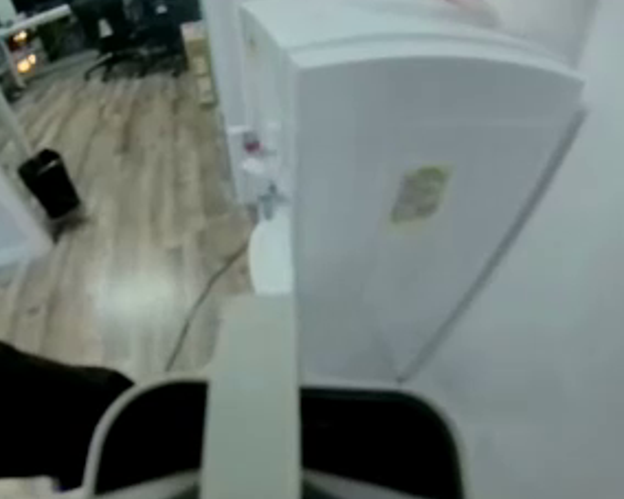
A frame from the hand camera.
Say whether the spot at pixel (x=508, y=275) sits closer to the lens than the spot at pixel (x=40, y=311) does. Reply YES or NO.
YES
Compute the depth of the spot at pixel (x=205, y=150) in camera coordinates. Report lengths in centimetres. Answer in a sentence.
The depth at the spot at pixel (x=205, y=150) is 168.3 cm.
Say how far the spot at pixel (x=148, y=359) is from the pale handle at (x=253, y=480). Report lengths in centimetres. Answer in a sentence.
In the real scene, the spot at pixel (x=148, y=359) and the pale handle at (x=253, y=480) are separated by 96.2 cm, point to point.
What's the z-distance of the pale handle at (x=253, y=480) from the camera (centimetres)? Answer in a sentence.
The picture puts the pale handle at (x=253, y=480) at a depth of 7.5 cm.
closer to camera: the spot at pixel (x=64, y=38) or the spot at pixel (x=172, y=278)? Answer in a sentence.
From the camera's viewpoint, the closer of the spot at pixel (x=64, y=38) and the spot at pixel (x=172, y=278) is the spot at pixel (x=172, y=278).
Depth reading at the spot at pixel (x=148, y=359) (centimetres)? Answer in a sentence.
The spot at pixel (x=148, y=359) appears at a camera distance of 87.1 cm.
